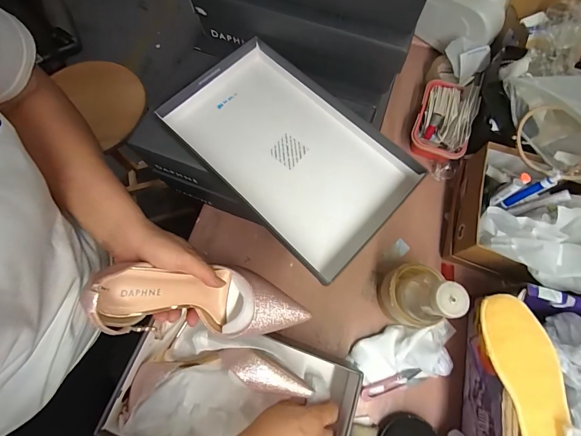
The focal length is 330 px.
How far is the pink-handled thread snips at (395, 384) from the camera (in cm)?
50.1
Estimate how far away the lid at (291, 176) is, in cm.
42.8
